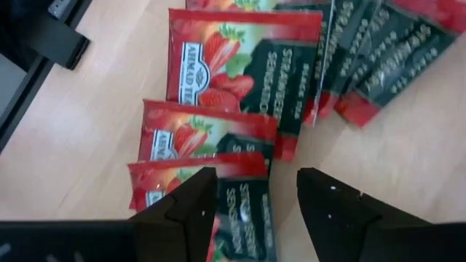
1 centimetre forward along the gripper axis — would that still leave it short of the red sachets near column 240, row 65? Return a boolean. true
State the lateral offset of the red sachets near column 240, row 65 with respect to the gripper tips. left by 0.8 centimetres
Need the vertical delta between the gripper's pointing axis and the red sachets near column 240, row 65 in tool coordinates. up by 4.6 centimetres
